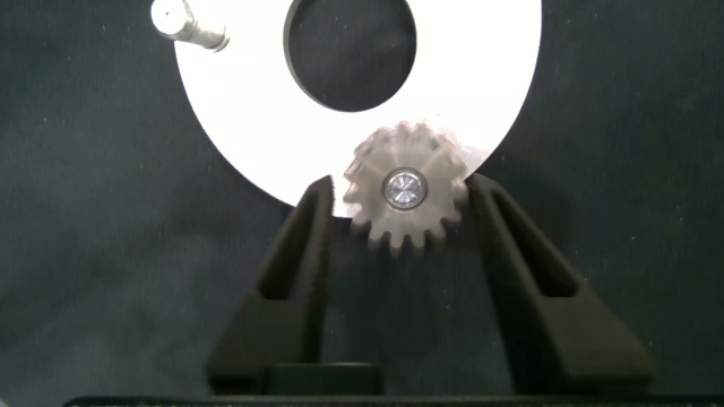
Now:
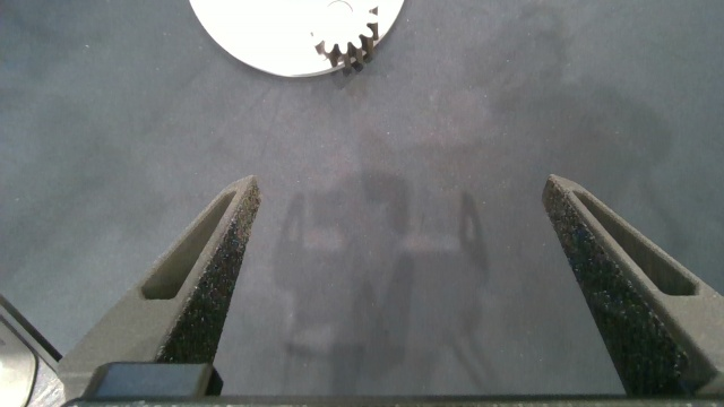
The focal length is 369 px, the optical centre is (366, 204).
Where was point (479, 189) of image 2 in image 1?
hidden
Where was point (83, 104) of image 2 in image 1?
[46, 194]
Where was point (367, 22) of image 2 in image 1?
[445, 215]
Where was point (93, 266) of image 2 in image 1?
[73, 372]
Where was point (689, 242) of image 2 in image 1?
out of view
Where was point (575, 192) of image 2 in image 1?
on the gripper
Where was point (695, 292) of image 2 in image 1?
on the gripper
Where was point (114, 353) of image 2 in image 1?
on the gripper
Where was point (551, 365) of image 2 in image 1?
out of view
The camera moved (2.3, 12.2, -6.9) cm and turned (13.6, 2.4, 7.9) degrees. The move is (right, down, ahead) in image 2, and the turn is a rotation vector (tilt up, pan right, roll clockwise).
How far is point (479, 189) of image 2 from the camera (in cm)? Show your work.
Same point in image 1: hidden, so can't triangulate
Estimated depth ≈ 22.7 cm
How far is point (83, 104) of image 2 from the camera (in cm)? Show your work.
Same point in image 1: (46, 194)
Lens distortion: small
Without the rotation = (46, 194) rotated by (-13.6, -2.4, -7.9) degrees = (13, 333)
Parallax in y = 333 - 104 = 229 px
Pixels from centre = 333 - 204 = 129 px
Depth = (focal length * move down - pixels from centre * move ahead) / parallax = (369 * 12.2 - 129 * (-6.9)) / 229 = (4501.8 - (-890.1)) / 229 = 5391.9 / 229 = 23.5 cm
